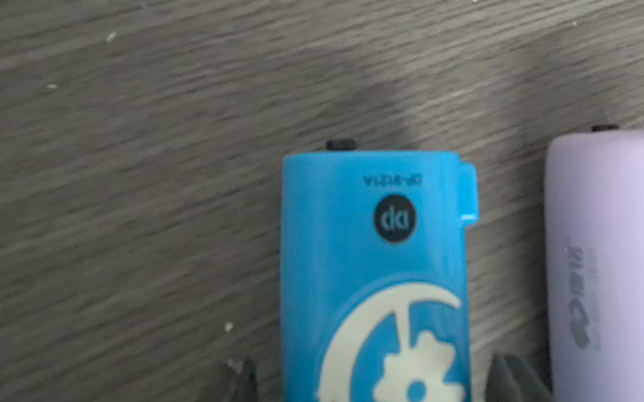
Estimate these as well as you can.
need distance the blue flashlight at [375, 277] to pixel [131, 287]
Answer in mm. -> Roughly 56 millimetres.
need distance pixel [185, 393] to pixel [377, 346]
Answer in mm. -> Roughly 53 millimetres.
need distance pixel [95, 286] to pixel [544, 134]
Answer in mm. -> Roughly 110 millimetres.
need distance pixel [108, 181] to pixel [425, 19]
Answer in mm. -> Roughly 80 millimetres.
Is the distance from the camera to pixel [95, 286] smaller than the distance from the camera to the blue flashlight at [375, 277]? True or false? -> false
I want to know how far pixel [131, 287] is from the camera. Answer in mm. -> The camera is 114 millimetres from pixel [131, 287].
